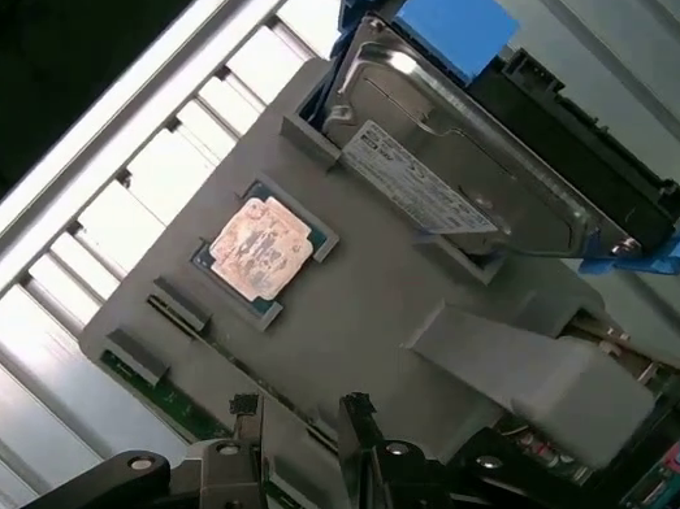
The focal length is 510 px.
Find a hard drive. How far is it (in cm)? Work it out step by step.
Position in the image: (496, 170)
Endpoints: (352, 37), (604, 255)
Size in pixels = √((604 - 352)² + (255 - 37)²) = 333 px
Real size ≈ 9.7 cm
Distance = focal length × real size / size in pixels = 510 × 9.7 / 333 = 14.9 cm
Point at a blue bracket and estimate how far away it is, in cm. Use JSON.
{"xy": [675, 255], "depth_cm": 12.6}
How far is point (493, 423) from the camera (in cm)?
27.6
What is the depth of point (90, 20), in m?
1.072
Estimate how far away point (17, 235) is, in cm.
28.3
